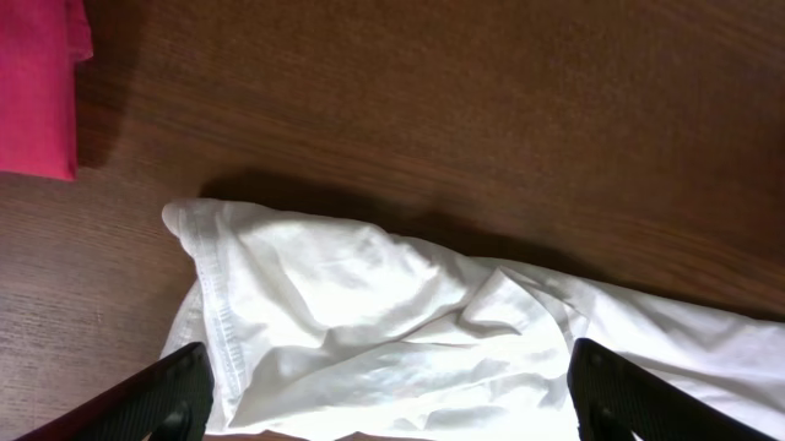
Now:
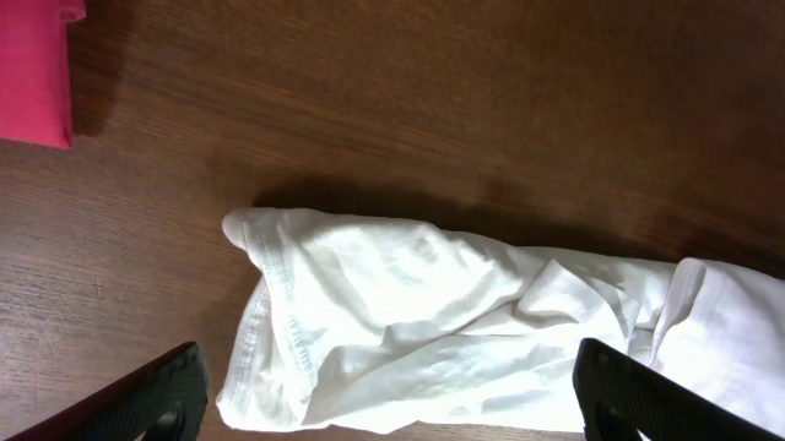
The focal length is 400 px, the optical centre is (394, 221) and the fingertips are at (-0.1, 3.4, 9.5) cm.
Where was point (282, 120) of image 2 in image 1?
[280, 150]
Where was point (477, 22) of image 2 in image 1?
[468, 56]
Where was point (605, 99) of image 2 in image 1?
[592, 126]
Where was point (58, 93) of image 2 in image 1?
[64, 128]
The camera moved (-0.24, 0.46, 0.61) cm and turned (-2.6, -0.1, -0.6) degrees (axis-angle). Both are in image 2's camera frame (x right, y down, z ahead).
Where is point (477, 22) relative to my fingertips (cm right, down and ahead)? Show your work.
In image 1: (468, 56)
Lens distortion: small
With the camera's turn undone = (468, 56) rotated by (2.6, 0.1, 0.6) degrees = (472, 35)
Disparity in y = 35 - 22 = 13 px
Pixels from centre = 35 - 221 = -186 px
Depth = (focal length × move down - pixels from centre × move ahead) / disparity = (400 × 0.46 - (-186) × 0.61) / 13 = (184 - (-113.46)) / 13 = 297.46 / 13 = 22.9 cm
Right of the camera ≈ 4.8 cm
Down from the camera ≈ -11.6 cm
Offset = (right, down, depth) - fingertips = (4.8, -11.6, 22.9) - (-0.1, 3.4, 9.5) = (4.9, -15.0, 13.4) cm
If I closed now, would that point be between the fingertips? no
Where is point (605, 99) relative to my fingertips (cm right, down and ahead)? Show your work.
In image 1: (592, 126)
Lens distortion: small
With the camera's turn undone = (592, 126) rotated by (2.6, 0.1, 0.6) degrees = (596, 109)
Disparity in y = 109 - 99 = 10 px
Pixels from centre = 109 - 221 = -112 px
Depth = (focal length × move down - pixels from centre × move ahead) / disparity = (400 × 0.46 - (-112) × 0.61) / 10 = (184 - (-68.32)) / 10 = 252.32 / 10 = 25.2 cm
Right of the camera ≈ 13.4 cm
Down from the camera ≈ -7.8 cm
Offset = (right, down, depth) - fingertips = (13.4, -7.8, 25.2) - (-0.1, 3.4, 9.5) = (13.5, -11.2, 15.7) cm
If I closed now, would that point be between the fingertips? no
